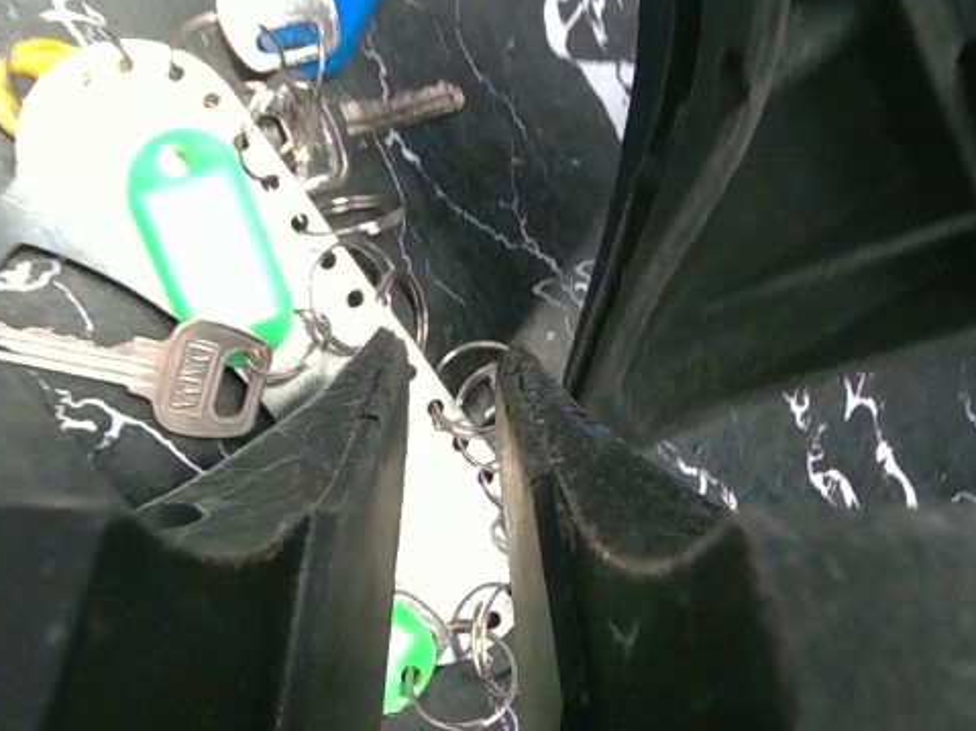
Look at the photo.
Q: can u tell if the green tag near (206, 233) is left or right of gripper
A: Left
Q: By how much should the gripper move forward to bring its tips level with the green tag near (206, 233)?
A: Roughly 3.1 centimeters
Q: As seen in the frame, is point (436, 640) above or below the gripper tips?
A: Below
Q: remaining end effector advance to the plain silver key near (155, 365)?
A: Roughly 1.1 centimeters
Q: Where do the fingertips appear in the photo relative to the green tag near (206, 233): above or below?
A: Below
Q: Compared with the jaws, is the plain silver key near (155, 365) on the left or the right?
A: Left
